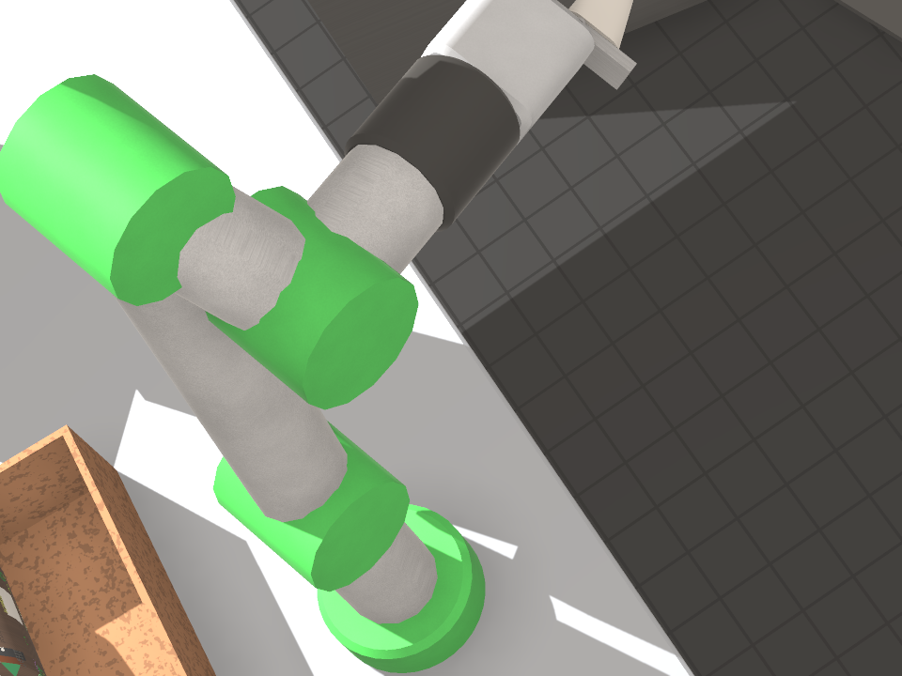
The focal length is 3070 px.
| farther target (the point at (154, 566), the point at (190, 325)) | point at (154, 566) |
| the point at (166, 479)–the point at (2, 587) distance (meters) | 0.12 |
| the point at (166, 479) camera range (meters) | 1.77 |
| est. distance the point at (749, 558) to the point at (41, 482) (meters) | 0.92 |
